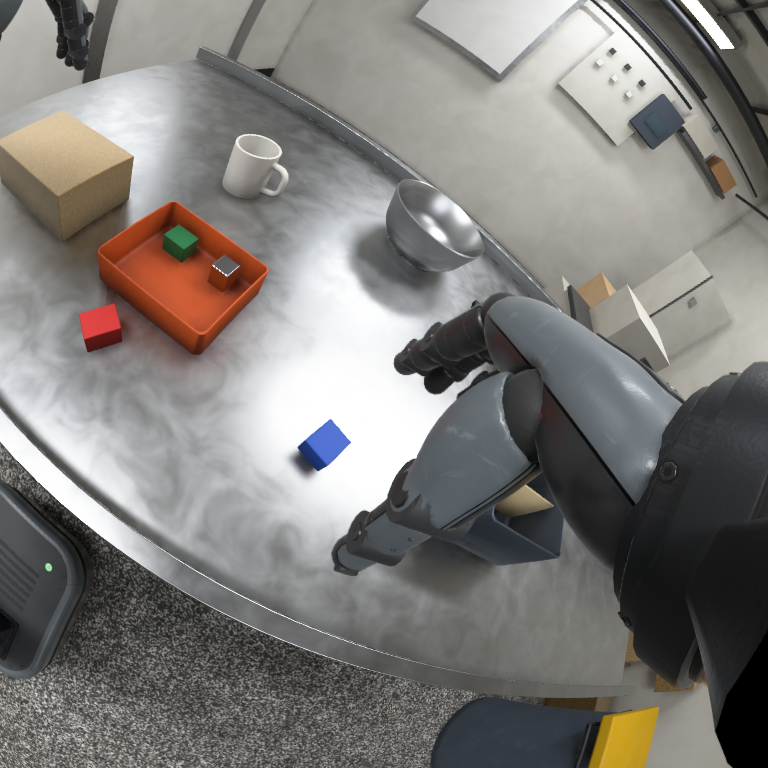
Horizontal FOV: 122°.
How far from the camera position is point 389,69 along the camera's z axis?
7.925 feet

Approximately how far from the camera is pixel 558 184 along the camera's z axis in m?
2.740

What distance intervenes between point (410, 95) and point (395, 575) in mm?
3626

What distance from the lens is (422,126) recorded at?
2773 mm

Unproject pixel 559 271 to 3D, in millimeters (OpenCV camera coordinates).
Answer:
(1860, -1193, 3378)

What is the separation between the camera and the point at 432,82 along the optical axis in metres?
2.417

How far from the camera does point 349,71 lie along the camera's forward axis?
8.228ft

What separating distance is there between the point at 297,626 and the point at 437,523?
266mm

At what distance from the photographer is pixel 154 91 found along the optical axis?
1.687ft

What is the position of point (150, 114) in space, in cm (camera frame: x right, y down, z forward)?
(-48.1, -55.6, 48.2)

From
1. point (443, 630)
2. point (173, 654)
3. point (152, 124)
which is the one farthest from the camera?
point (173, 654)

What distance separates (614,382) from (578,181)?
3.644 m

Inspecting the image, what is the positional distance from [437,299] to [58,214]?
0.651 meters

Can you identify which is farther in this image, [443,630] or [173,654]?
[173,654]

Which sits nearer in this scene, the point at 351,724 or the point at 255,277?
the point at 255,277

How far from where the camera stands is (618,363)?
0.068m

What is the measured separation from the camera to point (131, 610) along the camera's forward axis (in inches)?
29.52

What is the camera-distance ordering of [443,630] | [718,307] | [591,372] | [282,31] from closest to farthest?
[591,372]
[443,630]
[718,307]
[282,31]

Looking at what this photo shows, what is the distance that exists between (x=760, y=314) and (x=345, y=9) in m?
4.339

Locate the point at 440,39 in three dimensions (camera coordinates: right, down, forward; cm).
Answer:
(49.1, -299.1, 207.7)

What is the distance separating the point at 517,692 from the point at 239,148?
89.3 cm

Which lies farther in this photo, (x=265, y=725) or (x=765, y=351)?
(x=765, y=351)

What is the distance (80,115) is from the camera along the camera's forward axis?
381 mm
